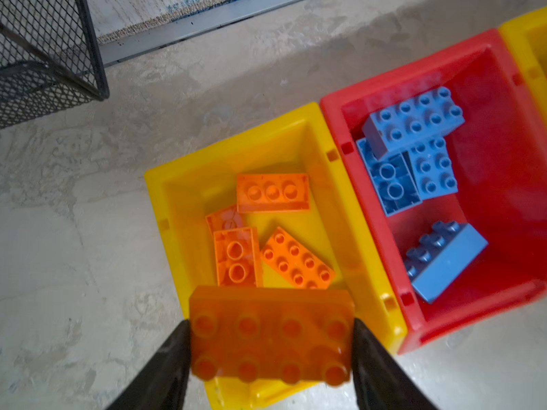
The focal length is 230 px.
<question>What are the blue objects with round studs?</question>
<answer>Toy building bricks</answer>
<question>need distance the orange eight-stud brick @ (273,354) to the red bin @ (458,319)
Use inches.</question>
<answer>Looks like 6.8 inches.</answer>
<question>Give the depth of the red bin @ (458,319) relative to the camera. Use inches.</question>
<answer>It's about 7.1 inches away.</answer>
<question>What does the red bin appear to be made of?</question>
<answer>The red bin appears to be made of plastic.</answer>
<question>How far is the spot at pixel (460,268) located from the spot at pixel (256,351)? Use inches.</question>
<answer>About 6.9 inches.</answer>
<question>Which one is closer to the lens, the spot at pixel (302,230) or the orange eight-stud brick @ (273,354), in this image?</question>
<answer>That would be the orange eight-stud brick @ (273,354).</answer>
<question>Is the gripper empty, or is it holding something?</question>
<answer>The gripper is holding an orange brick.</answer>
